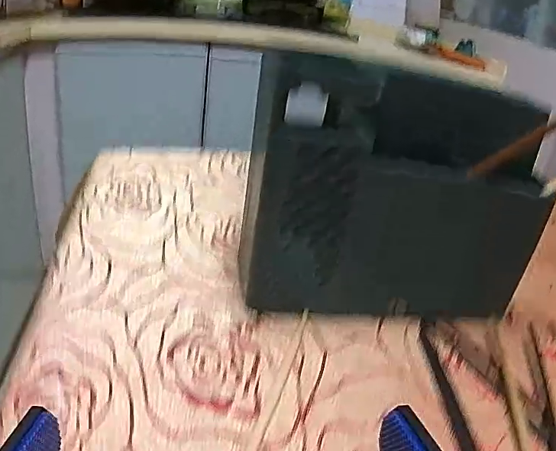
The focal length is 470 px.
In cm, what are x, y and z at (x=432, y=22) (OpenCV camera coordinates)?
(54.0, -70.2, 145.1)

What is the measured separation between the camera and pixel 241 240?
0.34m

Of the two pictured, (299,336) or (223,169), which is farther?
(223,169)

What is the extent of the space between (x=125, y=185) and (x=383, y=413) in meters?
0.32

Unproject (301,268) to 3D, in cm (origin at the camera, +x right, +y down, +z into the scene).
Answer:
(1.4, 2.6, 28.9)

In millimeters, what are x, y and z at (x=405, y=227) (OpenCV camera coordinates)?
(78, 0, 282)

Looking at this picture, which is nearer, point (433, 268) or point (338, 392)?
point (338, 392)

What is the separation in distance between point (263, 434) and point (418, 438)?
14.3cm

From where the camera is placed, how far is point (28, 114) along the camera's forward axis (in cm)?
103.9

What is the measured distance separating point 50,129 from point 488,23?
4.069 feet

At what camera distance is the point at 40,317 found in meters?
0.27

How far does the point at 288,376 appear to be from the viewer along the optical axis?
0.26 metres

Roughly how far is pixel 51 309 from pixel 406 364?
0.23 metres

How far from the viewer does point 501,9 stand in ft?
3.67

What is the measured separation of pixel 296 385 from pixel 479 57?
126.4cm

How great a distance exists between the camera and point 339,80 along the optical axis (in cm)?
23.2

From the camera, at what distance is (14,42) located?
33.67 inches

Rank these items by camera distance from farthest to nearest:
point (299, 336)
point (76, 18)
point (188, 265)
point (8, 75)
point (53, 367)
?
point (76, 18), point (8, 75), point (188, 265), point (299, 336), point (53, 367)

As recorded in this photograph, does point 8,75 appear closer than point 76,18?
Yes

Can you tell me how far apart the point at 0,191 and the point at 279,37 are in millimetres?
720

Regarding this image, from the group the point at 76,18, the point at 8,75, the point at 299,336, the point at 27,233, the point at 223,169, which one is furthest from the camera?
the point at 27,233

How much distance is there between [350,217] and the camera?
274 millimetres

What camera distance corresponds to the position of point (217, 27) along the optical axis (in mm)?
1006
